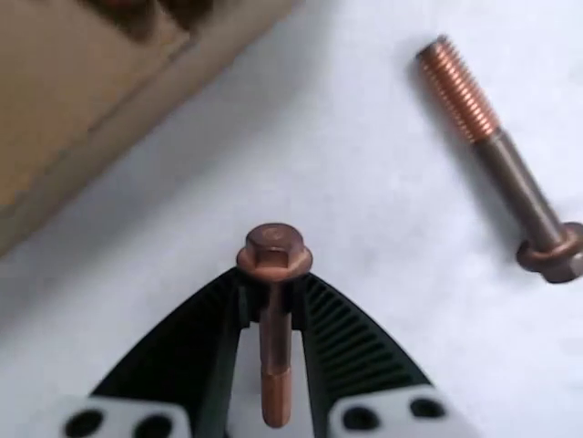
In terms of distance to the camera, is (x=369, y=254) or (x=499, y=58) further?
(x=369, y=254)

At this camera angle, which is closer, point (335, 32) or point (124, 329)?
point (335, 32)

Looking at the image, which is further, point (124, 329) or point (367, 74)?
point (124, 329)

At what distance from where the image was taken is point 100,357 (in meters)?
0.151

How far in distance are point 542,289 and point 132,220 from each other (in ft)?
0.450

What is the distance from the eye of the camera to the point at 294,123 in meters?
0.123

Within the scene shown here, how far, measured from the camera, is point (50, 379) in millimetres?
155

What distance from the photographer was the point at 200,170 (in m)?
0.128

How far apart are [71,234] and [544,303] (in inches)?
6.27

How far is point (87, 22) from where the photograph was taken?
0.374 feet

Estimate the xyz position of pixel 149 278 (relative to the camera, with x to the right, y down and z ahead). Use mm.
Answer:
(-49, 20, 141)

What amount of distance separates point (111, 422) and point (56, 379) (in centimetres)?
10.4

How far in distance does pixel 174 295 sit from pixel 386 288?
7.3 centimetres

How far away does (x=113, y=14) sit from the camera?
0.113 metres

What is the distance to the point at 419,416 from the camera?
0.078 metres

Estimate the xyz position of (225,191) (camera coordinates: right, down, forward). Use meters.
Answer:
(-0.021, -0.009, 0.130)

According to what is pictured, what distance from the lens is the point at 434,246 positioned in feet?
0.438

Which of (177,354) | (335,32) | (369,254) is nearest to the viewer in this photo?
(177,354)

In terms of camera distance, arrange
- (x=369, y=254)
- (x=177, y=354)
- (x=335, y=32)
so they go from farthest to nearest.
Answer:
(x=369, y=254)
(x=335, y=32)
(x=177, y=354)

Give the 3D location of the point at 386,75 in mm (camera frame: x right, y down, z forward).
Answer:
(27, -41, 117)

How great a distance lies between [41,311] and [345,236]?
11.0 cm

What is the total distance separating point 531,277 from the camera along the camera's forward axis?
136 millimetres

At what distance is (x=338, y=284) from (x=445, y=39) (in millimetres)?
80
